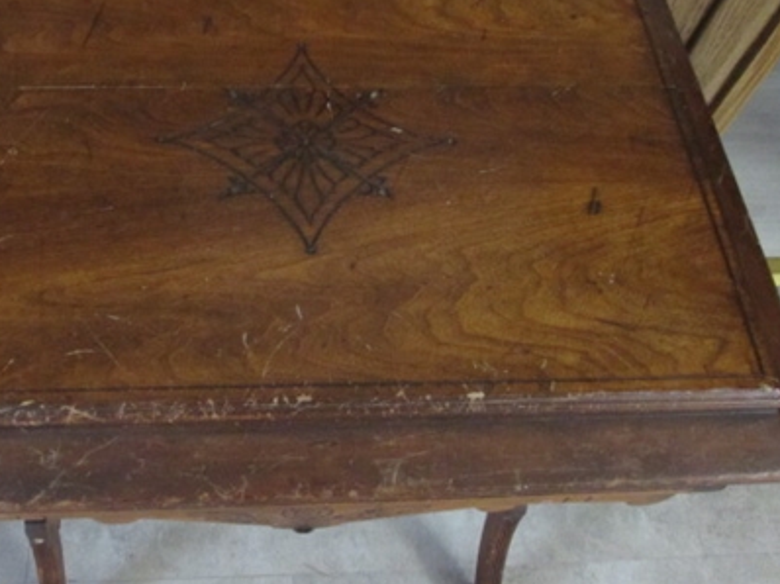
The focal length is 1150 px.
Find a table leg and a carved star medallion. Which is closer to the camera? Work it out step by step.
Table leg: at (51, 581), depth ≈ 113.1 cm
Carved star medallion: at (304, 146), depth ≈ 91.5 cm
Depths: 91.5 < 113.1
Closer to the camera: carved star medallion
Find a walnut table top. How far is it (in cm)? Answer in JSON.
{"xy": [283, 247], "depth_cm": 86.2}
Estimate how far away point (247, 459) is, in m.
0.79
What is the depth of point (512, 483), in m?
0.80
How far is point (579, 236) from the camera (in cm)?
87.5
